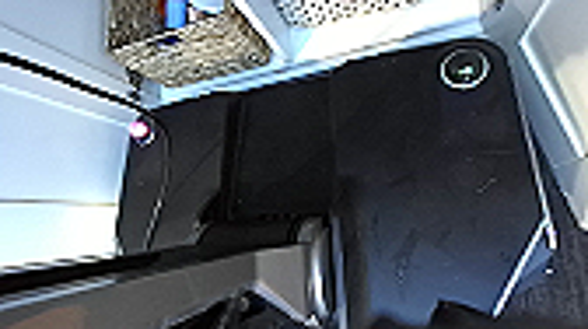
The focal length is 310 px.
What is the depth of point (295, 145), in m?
0.510
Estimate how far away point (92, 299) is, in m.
0.132
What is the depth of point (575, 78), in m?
0.387
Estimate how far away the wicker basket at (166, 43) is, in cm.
70.9
